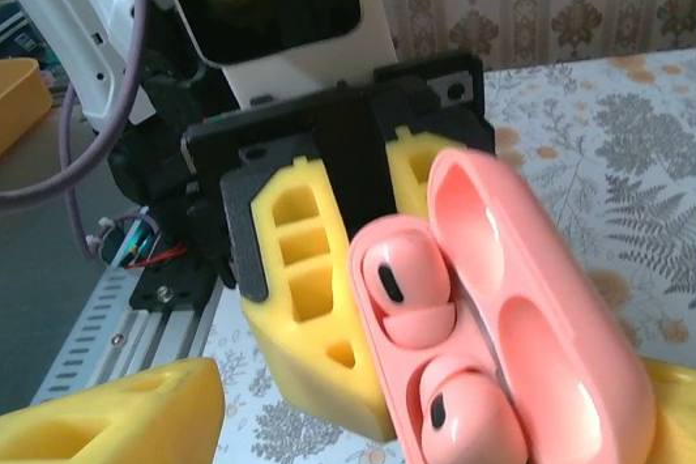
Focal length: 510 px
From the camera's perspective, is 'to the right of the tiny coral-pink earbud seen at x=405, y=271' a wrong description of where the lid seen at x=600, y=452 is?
no
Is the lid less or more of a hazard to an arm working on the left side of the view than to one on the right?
less
